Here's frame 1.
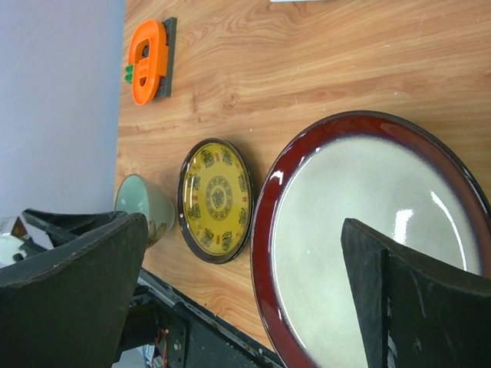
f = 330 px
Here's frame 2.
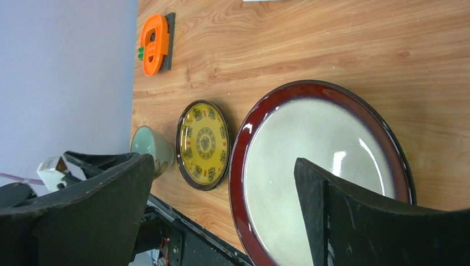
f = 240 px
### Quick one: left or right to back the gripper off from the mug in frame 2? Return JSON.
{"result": "right"}

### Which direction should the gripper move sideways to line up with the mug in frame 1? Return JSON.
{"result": "left"}

